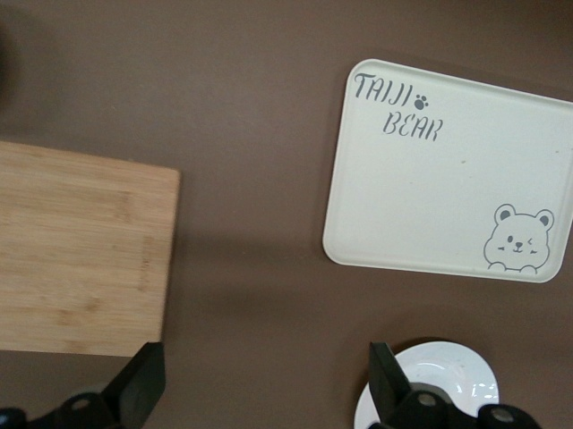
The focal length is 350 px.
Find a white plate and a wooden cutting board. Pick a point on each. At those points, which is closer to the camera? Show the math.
White plate: at (452, 178), depth ≈ 48.3 cm
Wooden cutting board: at (88, 221), depth ≈ 39.9 cm
Depths: 39.9 < 48.3
Answer: wooden cutting board
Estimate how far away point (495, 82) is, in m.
0.48
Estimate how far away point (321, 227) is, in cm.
46.3
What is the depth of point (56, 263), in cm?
39.9
